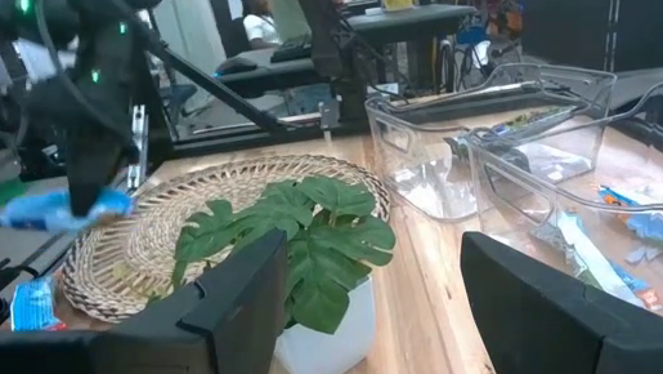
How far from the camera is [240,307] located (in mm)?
69

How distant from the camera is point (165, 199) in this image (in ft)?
1.986

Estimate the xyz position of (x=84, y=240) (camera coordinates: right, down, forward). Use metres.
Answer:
(-0.302, 0.065, 0.515)

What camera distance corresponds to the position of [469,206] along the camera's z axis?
1.422ft

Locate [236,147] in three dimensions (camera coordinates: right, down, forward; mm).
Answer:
(-177, -73, 780)

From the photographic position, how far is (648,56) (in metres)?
4.316

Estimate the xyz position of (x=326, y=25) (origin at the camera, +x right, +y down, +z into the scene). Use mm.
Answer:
(-8, -256, 655)

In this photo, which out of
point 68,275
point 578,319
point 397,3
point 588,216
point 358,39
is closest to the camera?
point 578,319

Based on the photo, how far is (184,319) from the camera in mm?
62

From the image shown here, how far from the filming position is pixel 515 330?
0.082 metres

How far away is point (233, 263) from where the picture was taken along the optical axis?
84 mm

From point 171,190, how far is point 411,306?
0.438 m

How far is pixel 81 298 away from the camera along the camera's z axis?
40.1cm

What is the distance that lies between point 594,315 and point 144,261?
463 mm

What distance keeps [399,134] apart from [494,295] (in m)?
0.376

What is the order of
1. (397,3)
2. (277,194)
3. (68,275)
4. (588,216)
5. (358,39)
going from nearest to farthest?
(277,194) < (588,216) < (68,275) < (358,39) < (397,3)

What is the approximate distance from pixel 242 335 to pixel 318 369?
0.218 m

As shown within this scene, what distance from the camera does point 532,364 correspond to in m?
0.076

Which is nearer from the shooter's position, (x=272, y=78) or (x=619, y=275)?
(x=619, y=275)

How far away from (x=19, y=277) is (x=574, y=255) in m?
0.546

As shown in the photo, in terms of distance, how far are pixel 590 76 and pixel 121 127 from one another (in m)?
0.704

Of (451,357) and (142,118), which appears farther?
(142,118)

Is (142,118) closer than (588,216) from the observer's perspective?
No
